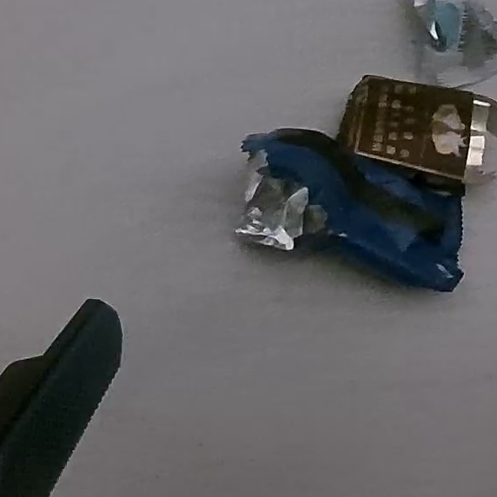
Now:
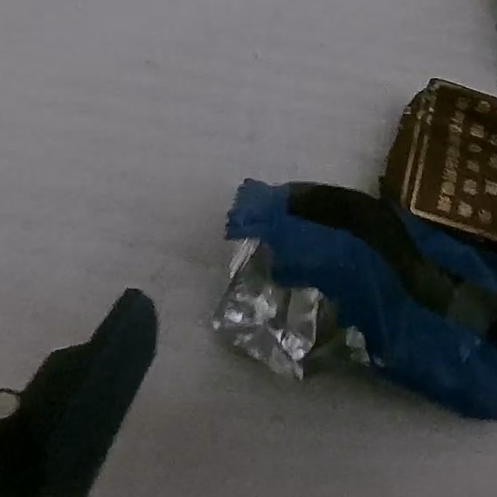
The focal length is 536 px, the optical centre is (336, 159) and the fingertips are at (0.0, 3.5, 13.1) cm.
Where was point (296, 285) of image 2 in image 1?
[288, 179]
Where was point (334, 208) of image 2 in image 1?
[306, 141]
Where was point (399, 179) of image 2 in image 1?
[347, 134]
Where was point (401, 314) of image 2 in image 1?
[357, 215]
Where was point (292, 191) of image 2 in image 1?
[278, 133]
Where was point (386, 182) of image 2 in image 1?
[339, 136]
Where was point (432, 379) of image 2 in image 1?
[384, 259]
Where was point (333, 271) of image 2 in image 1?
[308, 178]
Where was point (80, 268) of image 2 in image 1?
[140, 215]
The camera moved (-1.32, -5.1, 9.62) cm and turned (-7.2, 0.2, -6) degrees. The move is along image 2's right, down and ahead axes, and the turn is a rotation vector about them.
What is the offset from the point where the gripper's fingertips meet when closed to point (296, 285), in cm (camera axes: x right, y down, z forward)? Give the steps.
In image 1: (288, 179)
Lens distortion: small
Corrected for the turn = (288, 179) rotated by (7.2, -0.2, 6) degrees = (288, 106)
Parallax in y = 106 - 285 = -179 px
Pixels from centre = 106 - 159 = -53 px
Depth = (focal length × move down - pixels from centre × move ahead) / parallax = (536 × (-5.1) - (-53) × 9.62) / (-179) = (-2733.6 - (-509.86)) / (-179) = -2223.74 / (-179) = 12.4 cm
Right of the camera = (x - centre x) × depth / focal length = (296 - 336) × 12.4 / 536 = -0.9 cm
Down from the camera = (y - centre y) × depth / focal length = (285 - 159) × 12.4 / 536 = 2.9 cm
Offset = (right, down, depth) - fingertips = (-0.9, 2.9, 12.4) - (0.0, 3.5, 13.1) = (-0.9, -0.6, -0.7) cm
Between the fingers? yes
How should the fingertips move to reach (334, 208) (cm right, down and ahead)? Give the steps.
In image 1: (306, 141)
Lens distortion: small
Corrected for the turn = (306, 141) rotated by (7.2, -0.2, 6) degrees = (309, 70)
Parallax in y = 70 - 208 = -138 px
Pixels from centre = 70 - 159 = -89 px
Depth = (focal length × move down - pixels from centre × move ahead) / parallax = (536 × (-5.1) - (-89) × 9.62) / (-138) = (-2733.6 - (-856.18)) / (-138) = -1877.42 / (-138) = 13.6 cm
Right of the camera = (x - centre x) × depth / focal length = (334 - 336) × 13.6 / 536 = -0.1 cm
Down from the camera = (y - centre y) × depth / focal length = (208 - 159) × 13.6 / 536 = 1.2 cm
Offset = (right, down, depth) - fingertips = (-0.1, 1.2, 13.6) - (0.0, 3.5, 13.1) = (-0.1, -2.3, 0.5) cm
Between the fingers? no
